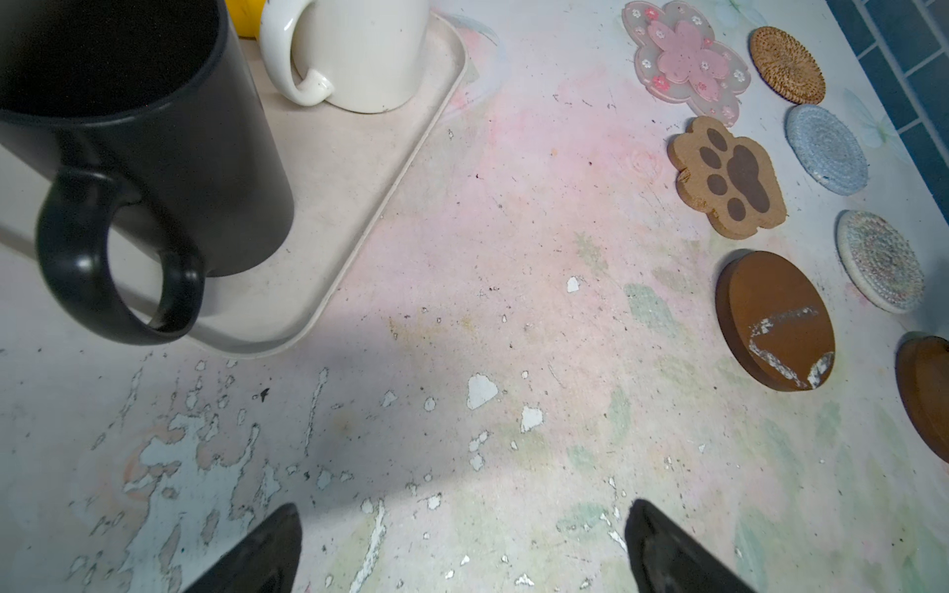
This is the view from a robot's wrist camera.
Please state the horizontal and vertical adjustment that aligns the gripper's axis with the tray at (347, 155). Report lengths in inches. To line the gripper up with the tray at (347, 155) in its own frame, it should move 2.9 inches to the left and 3.1 inches up.
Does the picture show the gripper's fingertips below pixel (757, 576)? No.
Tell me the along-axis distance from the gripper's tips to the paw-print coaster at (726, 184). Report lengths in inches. The paw-print coaster at (726, 184): 10.1 inches.
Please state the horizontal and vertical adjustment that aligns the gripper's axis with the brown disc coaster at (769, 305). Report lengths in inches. Move the gripper 9.8 inches to the right and 1.0 inches down.
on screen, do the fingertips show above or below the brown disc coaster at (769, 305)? The fingertips appear below the brown disc coaster at (769, 305) in the picture.
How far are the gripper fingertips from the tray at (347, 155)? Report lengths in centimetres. About 20.2 centimetres straight-line.
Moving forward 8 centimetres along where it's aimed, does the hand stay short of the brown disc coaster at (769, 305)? Yes.
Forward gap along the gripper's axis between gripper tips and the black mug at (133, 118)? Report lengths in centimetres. About 4.2 centimetres, forward only.
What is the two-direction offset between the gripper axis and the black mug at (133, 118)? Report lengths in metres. To center the black mug at (133, 118) on the tool axis, the gripper moves 0.090 metres to the left and 0.092 metres up.
